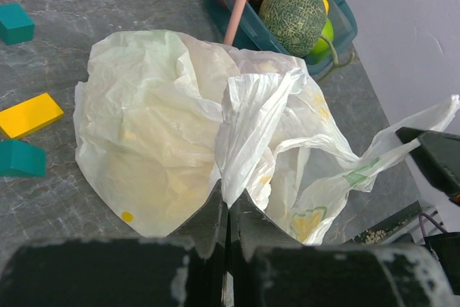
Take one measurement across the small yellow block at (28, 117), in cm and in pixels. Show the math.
True span ≈ 2.9 cm
Edges: (22, 102), (34, 131)
Span in the image = √((34 − 22)² + (131 − 102)²) = 31 px
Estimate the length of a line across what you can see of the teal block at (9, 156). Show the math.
True span ≈ 2.9 cm
Edges: (9, 140), (9, 176)
Span in the image = 176 − 140 = 36 px
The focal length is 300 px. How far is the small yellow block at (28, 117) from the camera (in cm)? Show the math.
Distance from the camera = focal length × true span ÷ span in the image = 300 × 2.9 ÷ 31 = 28.1 cm
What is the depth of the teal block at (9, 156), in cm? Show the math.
Distance from the camera = focal length × true span ÷ span in the image = 300 × 2.9 ÷ 36 = 24.2 cm
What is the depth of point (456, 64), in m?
0.685
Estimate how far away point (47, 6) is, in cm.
32.6
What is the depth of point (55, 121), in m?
0.288
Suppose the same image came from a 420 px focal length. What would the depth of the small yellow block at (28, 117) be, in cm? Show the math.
Distance from the camera = focal length × true span ÷ span in the image = 420 × 2.9 ÷ 31 = 39.3 cm
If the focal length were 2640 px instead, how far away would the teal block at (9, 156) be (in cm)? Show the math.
Distance from the camera = focal length × true span ÷ span in the image = 2640 × 2.9 ÷ 36 = 212.7 cm
